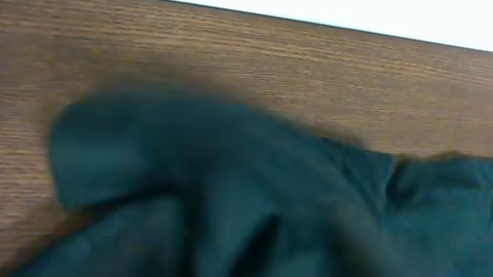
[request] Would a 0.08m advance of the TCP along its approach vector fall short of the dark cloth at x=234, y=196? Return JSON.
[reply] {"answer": false}
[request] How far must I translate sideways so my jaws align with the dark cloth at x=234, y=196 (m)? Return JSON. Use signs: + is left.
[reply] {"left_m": 0.007}
